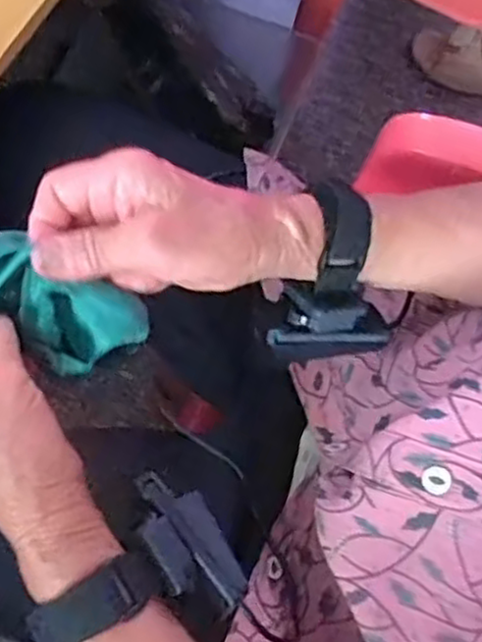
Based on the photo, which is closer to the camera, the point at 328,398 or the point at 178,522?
the point at 178,522

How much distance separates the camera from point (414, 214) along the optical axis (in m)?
0.392

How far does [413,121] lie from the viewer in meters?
0.494

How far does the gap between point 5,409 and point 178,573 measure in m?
0.110

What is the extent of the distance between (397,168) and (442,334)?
5.46 inches

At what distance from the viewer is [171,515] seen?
1.131 ft

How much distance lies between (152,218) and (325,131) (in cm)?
77.9

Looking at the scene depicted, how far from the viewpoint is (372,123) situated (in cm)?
106.7

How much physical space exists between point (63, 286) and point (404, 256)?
0.183 metres

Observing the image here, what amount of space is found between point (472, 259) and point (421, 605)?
18.2 centimetres

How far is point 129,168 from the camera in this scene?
1.100ft

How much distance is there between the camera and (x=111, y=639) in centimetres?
31.1

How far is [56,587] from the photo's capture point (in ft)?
1.031

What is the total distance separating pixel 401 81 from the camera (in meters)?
1.087

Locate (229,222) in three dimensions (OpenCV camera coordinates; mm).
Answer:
(-7, -47, 337)

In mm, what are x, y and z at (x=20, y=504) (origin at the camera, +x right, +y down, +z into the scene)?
(-100, 82, 316)

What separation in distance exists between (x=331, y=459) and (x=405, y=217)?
0.138 metres

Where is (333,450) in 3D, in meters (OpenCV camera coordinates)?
(0.050, 0.072, 0.408)

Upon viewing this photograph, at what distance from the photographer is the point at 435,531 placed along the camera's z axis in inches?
13.61
